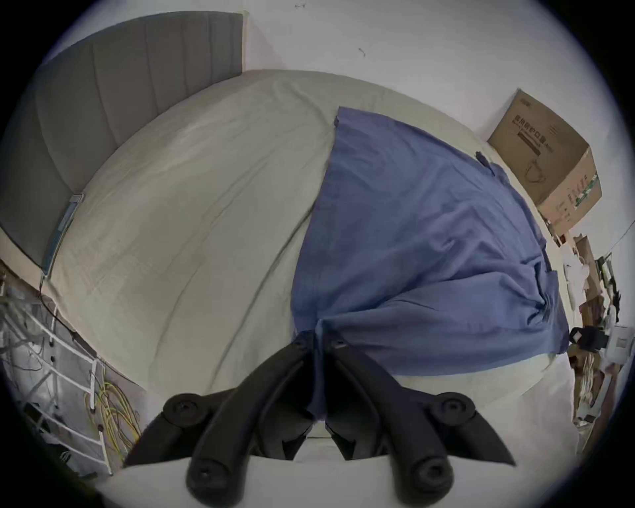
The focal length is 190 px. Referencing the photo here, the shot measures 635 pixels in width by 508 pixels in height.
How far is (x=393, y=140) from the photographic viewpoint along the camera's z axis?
290mm

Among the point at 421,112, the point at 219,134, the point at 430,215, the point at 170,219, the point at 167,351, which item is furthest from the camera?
the point at 421,112

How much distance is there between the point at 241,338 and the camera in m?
0.125

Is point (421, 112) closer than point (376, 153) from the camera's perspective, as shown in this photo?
No

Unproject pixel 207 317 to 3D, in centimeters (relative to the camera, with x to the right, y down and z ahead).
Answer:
(-8.6, 4.8, 12.5)

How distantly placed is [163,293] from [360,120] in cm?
42.2

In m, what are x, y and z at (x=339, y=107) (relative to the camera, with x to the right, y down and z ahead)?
(0.048, -0.331, 0.337)

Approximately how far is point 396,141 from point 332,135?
12.9cm

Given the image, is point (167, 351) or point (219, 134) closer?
point (167, 351)

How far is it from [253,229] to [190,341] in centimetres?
11.1

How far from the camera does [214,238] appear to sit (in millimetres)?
156

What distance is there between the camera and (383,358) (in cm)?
13.0

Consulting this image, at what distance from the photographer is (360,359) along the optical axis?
0.075m

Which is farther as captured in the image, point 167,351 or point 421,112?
point 421,112

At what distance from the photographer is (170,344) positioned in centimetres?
10.8

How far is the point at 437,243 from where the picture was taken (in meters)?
0.181

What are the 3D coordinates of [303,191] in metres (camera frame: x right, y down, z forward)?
(-0.015, -0.068, 0.193)

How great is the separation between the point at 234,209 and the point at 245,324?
0.111m

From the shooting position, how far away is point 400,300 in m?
0.149

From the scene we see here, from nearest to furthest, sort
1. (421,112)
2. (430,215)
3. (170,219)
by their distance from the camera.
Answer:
(170,219)
(430,215)
(421,112)

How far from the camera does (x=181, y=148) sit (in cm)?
21.5

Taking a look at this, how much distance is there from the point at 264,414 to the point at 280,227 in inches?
5.78

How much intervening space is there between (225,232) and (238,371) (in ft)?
0.391
